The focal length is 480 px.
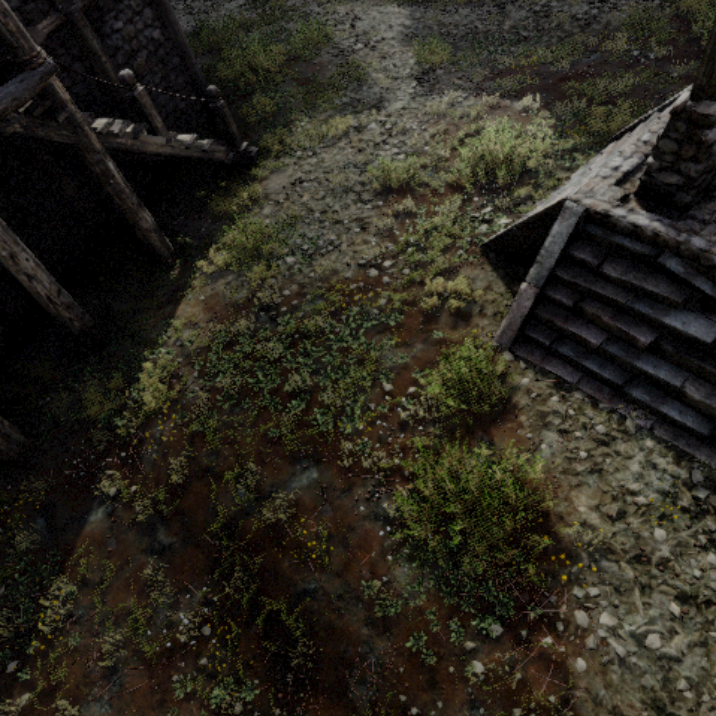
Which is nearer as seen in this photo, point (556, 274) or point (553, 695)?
point (553, 695)

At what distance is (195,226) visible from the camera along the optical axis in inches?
454

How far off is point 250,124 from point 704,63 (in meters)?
11.3

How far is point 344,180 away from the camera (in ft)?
37.2

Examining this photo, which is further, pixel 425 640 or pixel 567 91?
pixel 567 91

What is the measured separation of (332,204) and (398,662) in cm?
891

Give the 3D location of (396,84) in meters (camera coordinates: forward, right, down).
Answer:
(13.64, 1.09, -7.36)

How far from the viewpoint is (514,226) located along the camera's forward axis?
7976 mm

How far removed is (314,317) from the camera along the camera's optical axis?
28.7 feet

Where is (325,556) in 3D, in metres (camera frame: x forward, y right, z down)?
(6.09, -0.42, 2.62)

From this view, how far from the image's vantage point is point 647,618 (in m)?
4.84

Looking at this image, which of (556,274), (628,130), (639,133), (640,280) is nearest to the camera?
(640,280)

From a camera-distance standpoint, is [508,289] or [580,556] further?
[508,289]

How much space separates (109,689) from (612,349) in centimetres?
807

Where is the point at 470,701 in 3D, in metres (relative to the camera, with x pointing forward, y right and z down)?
(4.75, 1.20, 3.66)

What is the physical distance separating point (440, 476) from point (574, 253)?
3.67 meters

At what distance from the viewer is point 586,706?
449 cm

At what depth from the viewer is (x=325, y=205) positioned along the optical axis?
35.8 feet

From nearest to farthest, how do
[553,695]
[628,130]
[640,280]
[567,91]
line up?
1. [553,695]
2. [640,280]
3. [628,130]
4. [567,91]

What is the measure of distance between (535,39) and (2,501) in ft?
53.4

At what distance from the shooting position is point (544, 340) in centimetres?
708

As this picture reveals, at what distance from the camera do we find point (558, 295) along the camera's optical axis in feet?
22.9

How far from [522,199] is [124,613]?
32.2 feet
